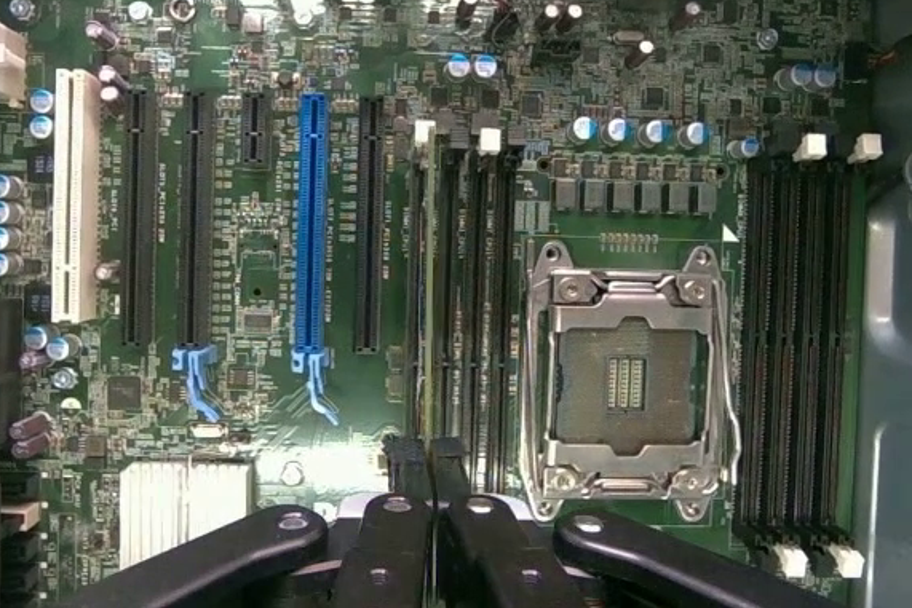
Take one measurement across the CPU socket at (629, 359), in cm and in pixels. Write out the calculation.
True span: about 8.4 cm
Edges: (628, 496), (631, 269)
Span in the image = sqrt((631 - 628)^2 + (496 - 269)^2) = 227 px
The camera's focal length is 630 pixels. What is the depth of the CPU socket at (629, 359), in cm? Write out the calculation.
Depth = focal length * true span / span in the image = 630 * 8.4 / 227 = 23.3 cm
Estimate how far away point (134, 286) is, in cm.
22.4
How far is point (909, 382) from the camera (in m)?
0.223
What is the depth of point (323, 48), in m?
0.229
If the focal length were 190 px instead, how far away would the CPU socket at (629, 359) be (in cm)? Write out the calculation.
Depth = focal length * true span / span in the image = 190 * 8.4 / 227 = 7.0 cm
